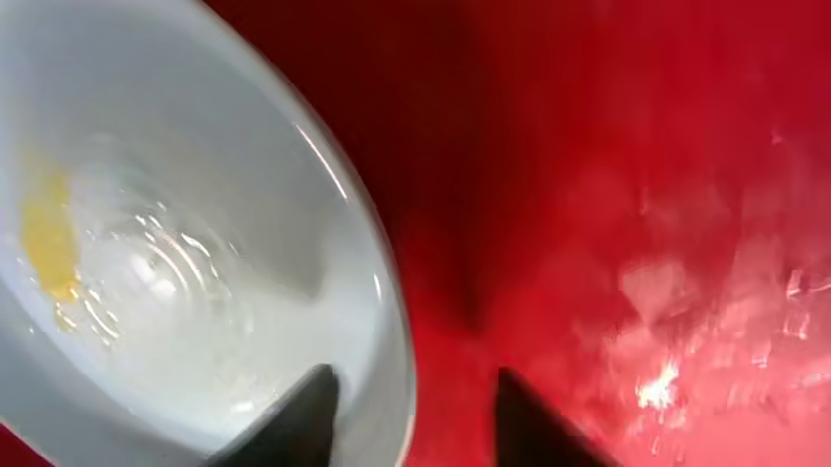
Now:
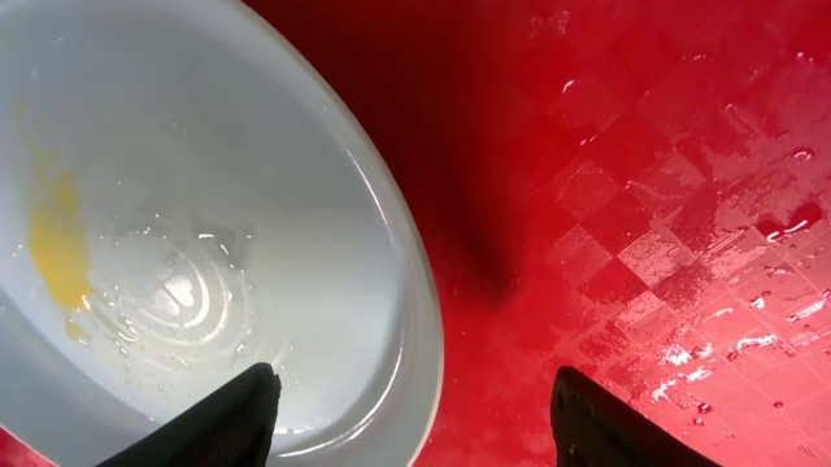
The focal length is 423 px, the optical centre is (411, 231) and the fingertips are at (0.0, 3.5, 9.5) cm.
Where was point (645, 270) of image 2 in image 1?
[646, 304]
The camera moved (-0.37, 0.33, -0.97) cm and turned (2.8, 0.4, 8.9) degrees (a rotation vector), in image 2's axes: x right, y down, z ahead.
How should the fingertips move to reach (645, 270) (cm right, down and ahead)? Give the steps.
In image 1: (646, 304)
Lens distortion: small
Without the rotation = (646, 304) rotated by (-2.8, -0.4, -8.9) degrees = (654, 288)
Shift in y = 288 − 270 = 18 px
Pixels from centre = 288 − 231 = 57 px
Depth = (focal length × move down − pixels from centre × move ahead) ÷ shift = (423 × 0.33 − 57 × (-0.97)) ÷ 18 = (139.59 − (-55.29)) ÷ 18 = 194.88 ÷ 18 = 10.8 cm
Right of the camera = (x − centre x) × depth ÷ focal length = (645 − 411) × 10.8 ÷ 423 = 6.0 cm
Down from the camera = (y − centre y) × depth ÷ focal length = (270 − 231) × 10.8 ÷ 423 = 1.0 cm
Offset = (right, down, depth) − fingertips = (6.0, 1.0, 10.8) − (0.0, 3.5, 9.5) = (6.0, -2.5, 1.3) cm
If I closed now, would that point be between the fingertips? no
